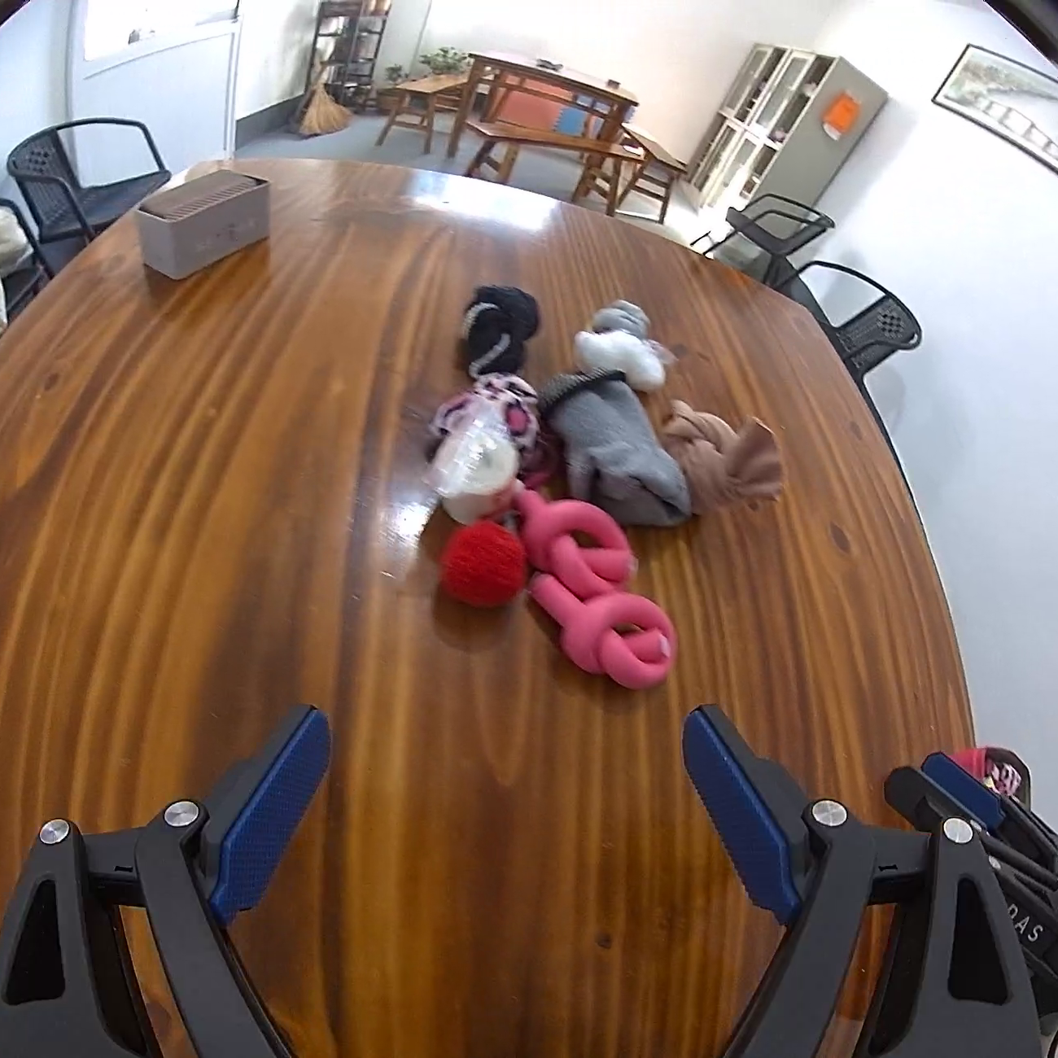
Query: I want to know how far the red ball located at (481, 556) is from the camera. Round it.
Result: 22 cm
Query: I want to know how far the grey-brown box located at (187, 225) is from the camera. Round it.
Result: 27 cm
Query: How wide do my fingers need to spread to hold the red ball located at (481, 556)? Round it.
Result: 4 cm
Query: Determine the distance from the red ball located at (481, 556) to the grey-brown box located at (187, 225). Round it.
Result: 36 cm
